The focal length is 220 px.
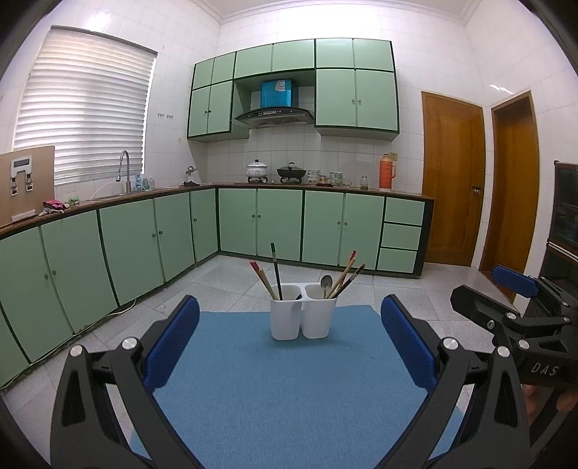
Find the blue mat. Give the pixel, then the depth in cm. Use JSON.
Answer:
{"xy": [289, 390], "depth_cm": 34.9}

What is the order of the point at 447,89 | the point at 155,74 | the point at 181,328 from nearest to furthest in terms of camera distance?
the point at 181,328 < the point at 155,74 < the point at 447,89

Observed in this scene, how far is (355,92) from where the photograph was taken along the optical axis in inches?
66.64

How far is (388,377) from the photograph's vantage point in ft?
1.192

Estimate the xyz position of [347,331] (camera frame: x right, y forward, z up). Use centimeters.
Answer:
(15.1, 53.2, -24.8)

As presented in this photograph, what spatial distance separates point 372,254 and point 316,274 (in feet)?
1.817

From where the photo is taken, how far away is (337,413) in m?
0.292

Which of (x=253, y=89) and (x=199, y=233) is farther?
(x=253, y=89)

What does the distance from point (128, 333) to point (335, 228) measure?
1.862 m

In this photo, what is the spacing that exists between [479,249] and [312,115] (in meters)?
2.551

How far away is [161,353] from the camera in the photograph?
0.073 m

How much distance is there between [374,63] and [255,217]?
6.540 ft

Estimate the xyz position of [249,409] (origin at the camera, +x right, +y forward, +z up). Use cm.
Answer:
(-7.2, 29.8, -30.5)

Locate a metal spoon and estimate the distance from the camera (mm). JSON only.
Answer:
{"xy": [326, 282], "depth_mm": 522}

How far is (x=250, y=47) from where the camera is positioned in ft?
5.908

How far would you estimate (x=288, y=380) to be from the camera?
1.230ft

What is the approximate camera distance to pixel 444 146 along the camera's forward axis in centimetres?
192.5

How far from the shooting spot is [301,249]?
2.156 metres

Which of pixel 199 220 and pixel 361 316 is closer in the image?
pixel 361 316
